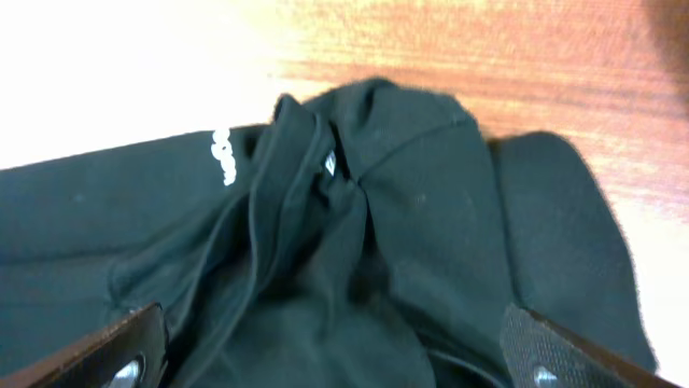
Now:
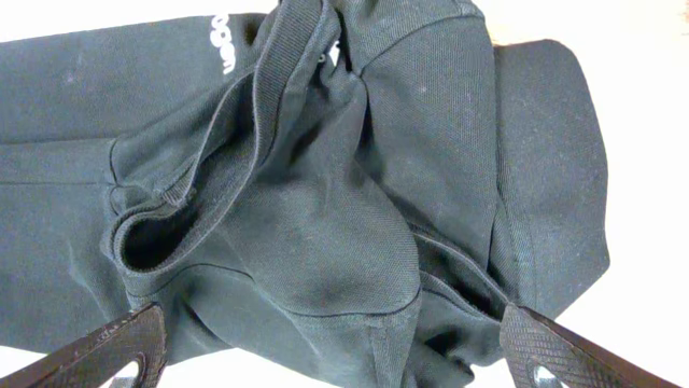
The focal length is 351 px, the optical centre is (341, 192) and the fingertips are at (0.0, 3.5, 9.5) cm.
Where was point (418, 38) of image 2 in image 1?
[412, 147]
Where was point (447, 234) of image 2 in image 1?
[464, 342]
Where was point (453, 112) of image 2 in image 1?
[456, 219]
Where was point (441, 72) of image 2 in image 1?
[439, 180]
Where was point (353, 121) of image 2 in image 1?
[354, 231]
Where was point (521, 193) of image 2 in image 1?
[540, 294]
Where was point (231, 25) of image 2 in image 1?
[232, 139]
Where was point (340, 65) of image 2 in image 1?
[338, 174]
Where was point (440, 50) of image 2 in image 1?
[436, 158]
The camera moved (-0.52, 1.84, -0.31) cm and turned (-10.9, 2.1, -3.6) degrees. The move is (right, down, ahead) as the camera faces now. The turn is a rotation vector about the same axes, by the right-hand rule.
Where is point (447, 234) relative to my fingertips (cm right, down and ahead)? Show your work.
Match in image 1: (464, 342)
Lens distortion: small
Without the rotation = (464, 342) rotated by (10.9, -2.1, 3.6) degrees = (436, 273)
Parallax in y = 273 − 234 = 39 px
Pixels from centre = 273 − 192 = 81 px
Depth = (focal length × move down − pixels from centre × move ahead) ÷ parallax = (351 × 1.84 − 81 × (-0.31)) ÷ 39 = (645.84 − (-25.11)) ÷ 39 = 670.95 ÷ 39 = 17.2 cm
Right of the camera = (x − centre x) × depth ÷ focal length = (447 − 341) × 17.2 ÷ 351 = 5.2 cm
Down from the camera = (y − centre y) × depth ÷ focal length = (234 − 192) × 17.2 ÷ 351 = 2.1 cm
Offset = (right, down, depth) − fingertips = (5.2, 2.1, 17.2) − (0.0, 3.5, 9.5) = (5.2, -1.4, 7.7) cm
Between the fingers? no
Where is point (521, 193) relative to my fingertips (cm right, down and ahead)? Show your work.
Match in image 1: (540, 294)
Lens distortion: small
Without the rotation = (540, 294) rotated by (10.9, -2.1, 3.6) degrees = (512, 234)
Parallax in y = 234 − 193 = 41 px
Pixels from centre = 234 − 192 = 42 px
Depth = (focal length × move down − pixels from centre × move ahead) ÷ parallax = (351 × 1.84 − 42 × (-0.31)) ÷ 41 = (645.84 − (-13.02)) ÷ 41 = 658.86 ÷ 41 = 16.1 cm
Right of the camera = (x − centre x) × depth ÷ focal length = (521 − 341) × 16.1 ÷ 351 = 8.3 cm
Down from the camera = (y − centre y) × depth ÷ focal length = (193 − 192) × 16.1 ÷ 351 = 0.0 cm
Offset = (right, down, depth) − fingertips = (8.3, 0.0, 16.1) − (0.0, 3.5, 9.5) = (8.3, -3.5, 6.6) cm
Between the fingers? no
